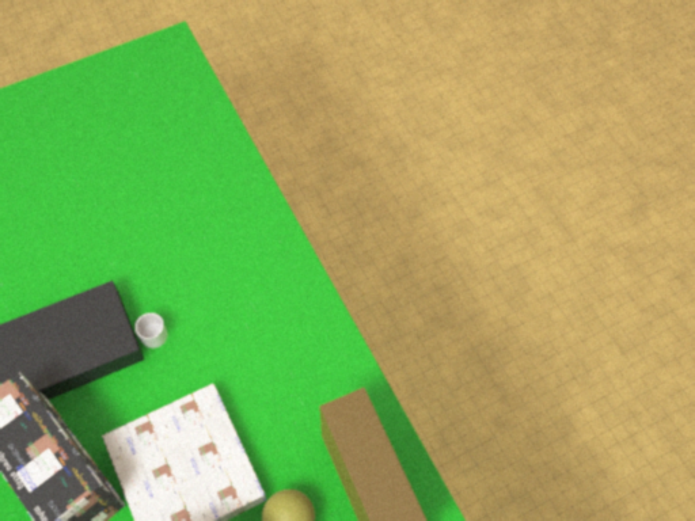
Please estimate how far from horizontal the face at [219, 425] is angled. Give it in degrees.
0
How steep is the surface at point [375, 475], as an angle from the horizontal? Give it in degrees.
0
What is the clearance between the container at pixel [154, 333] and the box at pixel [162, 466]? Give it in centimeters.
9.9
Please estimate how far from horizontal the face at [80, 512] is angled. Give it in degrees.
90
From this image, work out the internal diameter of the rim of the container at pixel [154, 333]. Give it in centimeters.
3.6
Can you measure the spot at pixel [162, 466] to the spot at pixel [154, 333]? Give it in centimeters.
20.4
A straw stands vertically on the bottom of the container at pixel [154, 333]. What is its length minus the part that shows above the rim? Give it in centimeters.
3.0
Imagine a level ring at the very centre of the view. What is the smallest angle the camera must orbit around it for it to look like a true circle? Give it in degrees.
27
